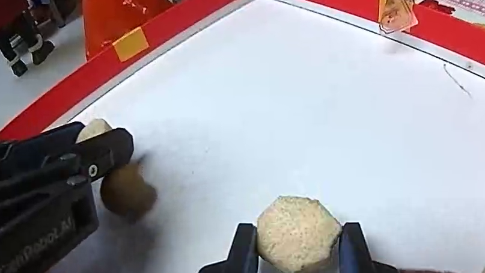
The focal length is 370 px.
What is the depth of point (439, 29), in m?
0.201
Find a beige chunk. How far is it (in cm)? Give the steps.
Location: (298, 233)
Edges: (257, 221), (332, 247)
Span in the image = sqrt((332 - 257)^2 + (247 - 221)^2) = 79 px
Physical span ≈ 2.6 cm
Distance from the camera = focal length * physical span / span in the image = 370 * 2.6 / 79 = 12.2 cm
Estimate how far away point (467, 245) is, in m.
0.129
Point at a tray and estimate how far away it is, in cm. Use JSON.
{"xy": [268, 86], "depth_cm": 21.5}
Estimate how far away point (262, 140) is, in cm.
18.6
